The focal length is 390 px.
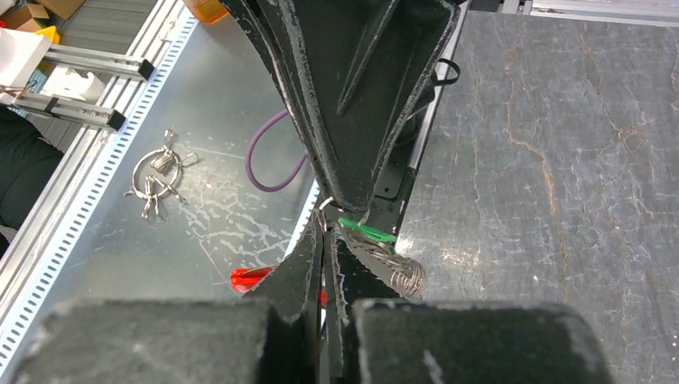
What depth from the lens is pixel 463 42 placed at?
22.48 inches

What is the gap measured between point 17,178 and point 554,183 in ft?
2.847

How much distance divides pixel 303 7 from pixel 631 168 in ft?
1.592

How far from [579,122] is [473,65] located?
0.513 ft

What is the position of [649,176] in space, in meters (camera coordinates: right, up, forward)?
(0.354, 0.018, 0.452)

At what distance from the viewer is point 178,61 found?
683mm

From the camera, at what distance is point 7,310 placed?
0.576 m

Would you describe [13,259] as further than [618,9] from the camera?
Yes

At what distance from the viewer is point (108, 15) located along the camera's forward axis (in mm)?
2075

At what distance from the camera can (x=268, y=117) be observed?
1.950 feet

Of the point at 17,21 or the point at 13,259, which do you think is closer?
the point at 13,259

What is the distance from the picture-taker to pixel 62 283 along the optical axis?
57.1 centimetres

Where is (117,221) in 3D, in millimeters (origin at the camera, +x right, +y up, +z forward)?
(-341, -46, 589)

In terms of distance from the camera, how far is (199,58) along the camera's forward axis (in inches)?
26.55

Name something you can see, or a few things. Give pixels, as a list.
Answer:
- wire coil (404, 274)

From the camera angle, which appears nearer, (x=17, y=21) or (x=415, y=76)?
(x=415, y=76)

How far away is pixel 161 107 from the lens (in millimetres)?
652
